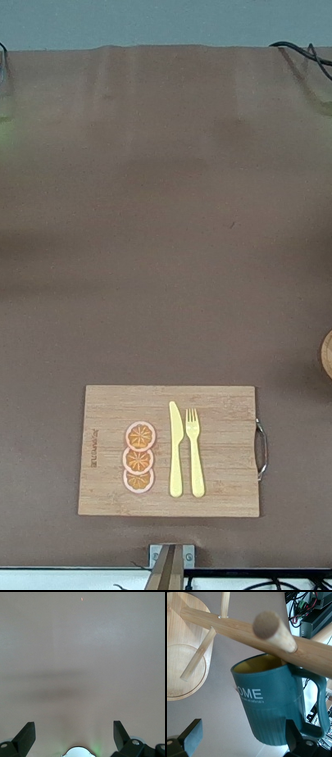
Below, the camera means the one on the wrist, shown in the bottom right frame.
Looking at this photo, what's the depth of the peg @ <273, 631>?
6.0cm
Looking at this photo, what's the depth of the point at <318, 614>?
61.6cm
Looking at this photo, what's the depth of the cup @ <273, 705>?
14.4cm
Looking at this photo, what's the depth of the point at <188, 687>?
33.4cm
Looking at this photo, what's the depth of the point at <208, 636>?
19.2cm
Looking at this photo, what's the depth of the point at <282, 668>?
13.3cm
